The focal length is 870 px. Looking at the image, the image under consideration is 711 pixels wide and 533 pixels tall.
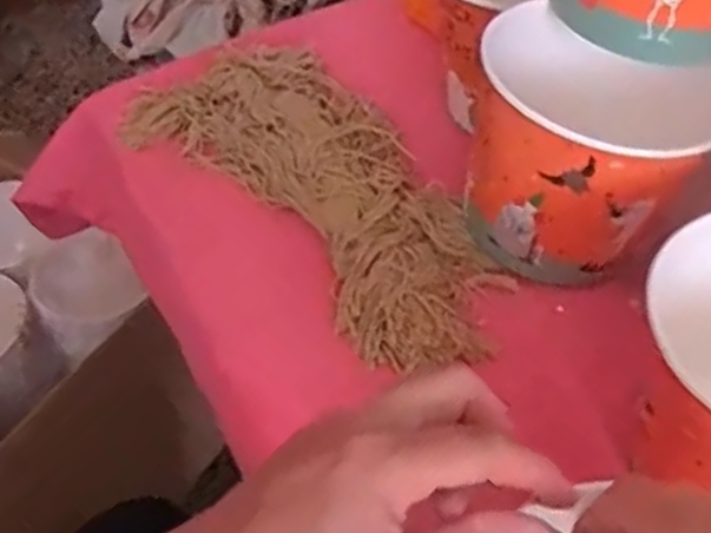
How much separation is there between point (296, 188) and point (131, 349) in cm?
45.6

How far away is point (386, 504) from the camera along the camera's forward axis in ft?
0.988

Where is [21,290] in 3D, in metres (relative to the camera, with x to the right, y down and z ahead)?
(-0.412, 0.030, 1.063)

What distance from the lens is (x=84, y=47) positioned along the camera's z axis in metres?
2.168

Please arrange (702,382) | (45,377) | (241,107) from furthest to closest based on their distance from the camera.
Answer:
1. (45,377)
2. (241,107)
3. (702,382)

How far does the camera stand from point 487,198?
59.1 cm

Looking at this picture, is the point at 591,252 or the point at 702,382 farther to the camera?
the point at 591,252

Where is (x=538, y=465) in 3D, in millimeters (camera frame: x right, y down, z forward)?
(67, 73, 322)

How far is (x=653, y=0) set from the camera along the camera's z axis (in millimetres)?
527

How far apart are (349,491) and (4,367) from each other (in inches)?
31.48

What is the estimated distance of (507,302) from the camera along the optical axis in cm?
61.0

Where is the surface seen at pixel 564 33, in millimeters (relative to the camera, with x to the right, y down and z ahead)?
(140, -157, 593)

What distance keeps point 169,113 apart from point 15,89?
1.604 m

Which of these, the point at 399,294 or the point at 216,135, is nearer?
the point at 399,294

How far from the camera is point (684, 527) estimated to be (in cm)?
25.6

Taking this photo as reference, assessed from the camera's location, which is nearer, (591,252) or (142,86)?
(591,252)

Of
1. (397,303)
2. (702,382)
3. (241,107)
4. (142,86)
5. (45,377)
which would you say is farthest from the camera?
(45,377)

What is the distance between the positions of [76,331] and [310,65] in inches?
18.11

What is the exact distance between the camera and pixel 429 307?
1.890 feet

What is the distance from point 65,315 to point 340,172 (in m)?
0.517

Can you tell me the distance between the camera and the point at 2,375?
0.996 metres

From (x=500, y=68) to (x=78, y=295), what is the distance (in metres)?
0.686

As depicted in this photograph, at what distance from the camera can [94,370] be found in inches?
40.05
